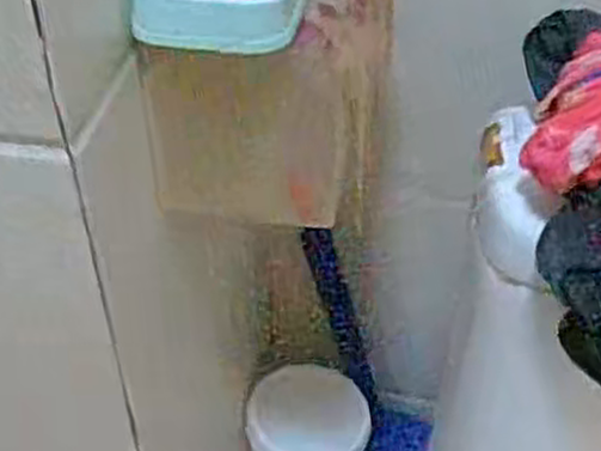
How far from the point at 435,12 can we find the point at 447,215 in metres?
0.20

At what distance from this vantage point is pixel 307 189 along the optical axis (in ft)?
3.10

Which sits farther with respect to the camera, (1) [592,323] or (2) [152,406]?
(2) [152,406]

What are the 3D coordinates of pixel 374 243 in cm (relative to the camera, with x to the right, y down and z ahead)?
(7.5, 1.8, 95.7)

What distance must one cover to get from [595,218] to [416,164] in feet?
1.13

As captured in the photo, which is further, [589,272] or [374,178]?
[374,178]

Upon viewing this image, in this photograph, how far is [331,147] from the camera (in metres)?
0.94

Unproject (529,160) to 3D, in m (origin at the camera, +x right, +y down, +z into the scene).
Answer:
(0.148, -0.042, 0.606)

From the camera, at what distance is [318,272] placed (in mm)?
962

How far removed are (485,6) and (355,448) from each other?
1.523 feet

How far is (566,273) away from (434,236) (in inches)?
13.57

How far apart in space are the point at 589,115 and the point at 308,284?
43.4 cm

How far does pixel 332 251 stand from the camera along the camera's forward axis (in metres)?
0.96

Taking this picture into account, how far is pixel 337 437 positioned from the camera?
0.98 meters

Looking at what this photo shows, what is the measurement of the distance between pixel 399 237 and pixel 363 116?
0.13m

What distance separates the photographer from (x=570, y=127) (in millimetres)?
592

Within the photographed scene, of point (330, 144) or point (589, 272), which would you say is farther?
point (330, 144)

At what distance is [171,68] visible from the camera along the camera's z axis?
2.882 feet

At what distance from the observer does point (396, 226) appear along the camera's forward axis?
95.2 cm

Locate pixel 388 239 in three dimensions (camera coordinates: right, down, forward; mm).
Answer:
(90, 15, 956)

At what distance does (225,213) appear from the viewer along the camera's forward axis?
0.93m
